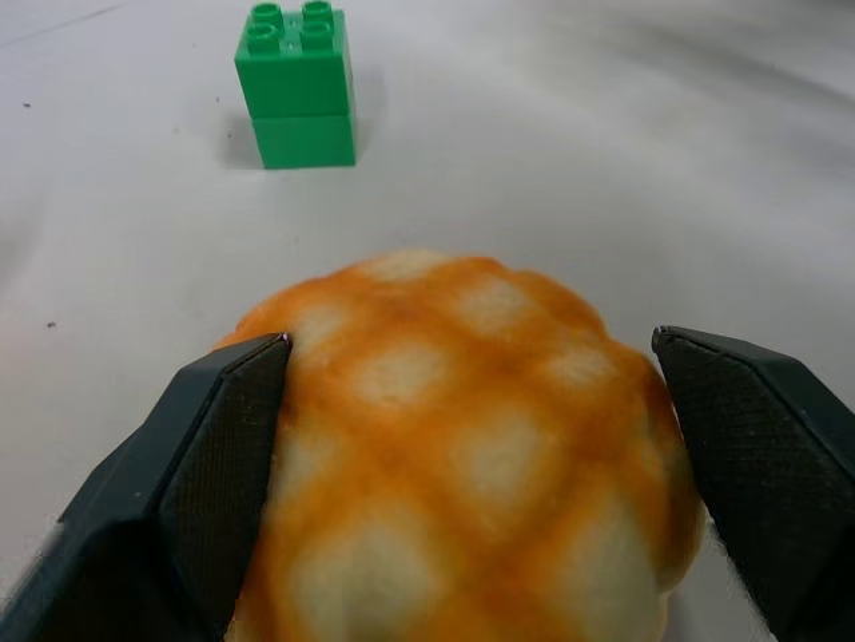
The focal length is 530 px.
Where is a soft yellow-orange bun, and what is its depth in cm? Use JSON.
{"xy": [482, 478], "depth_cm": 6.8}
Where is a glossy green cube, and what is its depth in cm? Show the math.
Location: (291, 59)
Endpoints: (235, 62), (349, 56)
Apparent size = sqrt((349 - 235)**2 + (62 - 56)**2) = 114 px
True size ~ 3.2 cm
Depth = focal length * true size / apparent size = 530 * 3.2 / 114 = 14.9 cm
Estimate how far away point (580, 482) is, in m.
0.071
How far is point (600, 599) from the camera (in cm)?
6.4
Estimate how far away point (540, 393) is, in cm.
7.7
